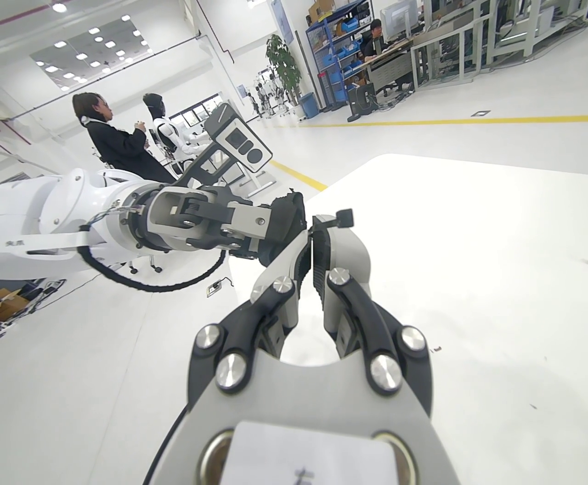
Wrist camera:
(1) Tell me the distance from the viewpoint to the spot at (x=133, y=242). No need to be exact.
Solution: about 0.19 m
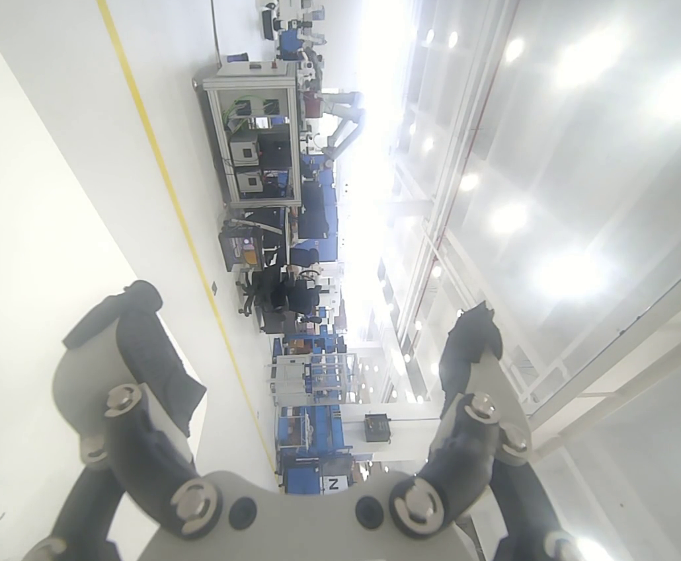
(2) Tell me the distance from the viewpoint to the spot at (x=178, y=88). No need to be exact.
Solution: about 2.23 m
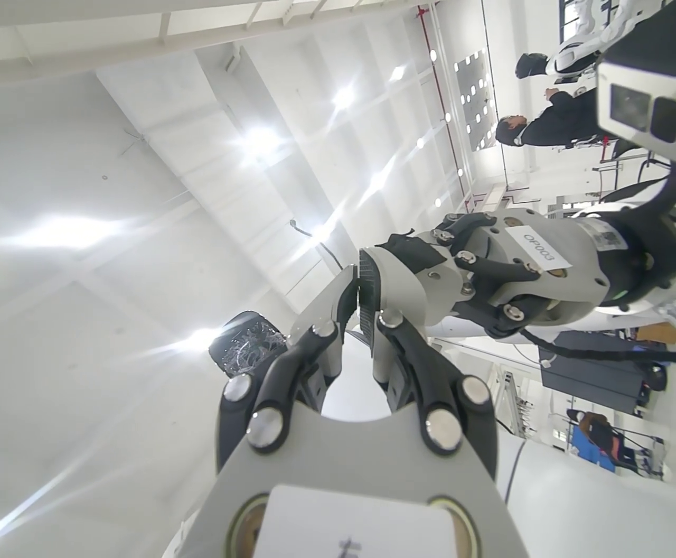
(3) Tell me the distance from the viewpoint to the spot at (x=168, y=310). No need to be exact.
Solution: about 4.42 m
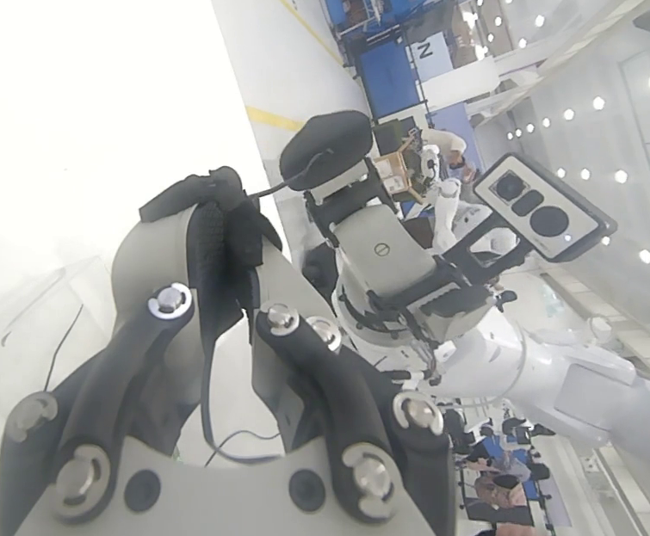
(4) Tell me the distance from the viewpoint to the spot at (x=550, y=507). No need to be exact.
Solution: about 5.61 m
